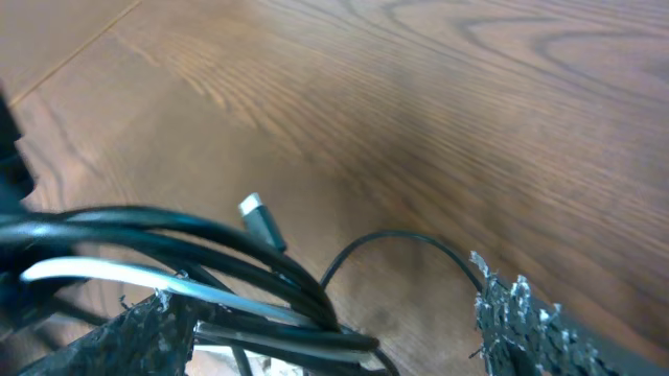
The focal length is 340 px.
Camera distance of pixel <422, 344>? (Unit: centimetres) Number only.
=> 25.0
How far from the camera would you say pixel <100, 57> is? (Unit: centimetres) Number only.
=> 68.3
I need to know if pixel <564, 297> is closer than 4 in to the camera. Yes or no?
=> no
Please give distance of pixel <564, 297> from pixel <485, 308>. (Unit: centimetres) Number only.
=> 19.9
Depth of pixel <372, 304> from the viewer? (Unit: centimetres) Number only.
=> 27.6
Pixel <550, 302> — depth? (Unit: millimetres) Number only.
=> 238
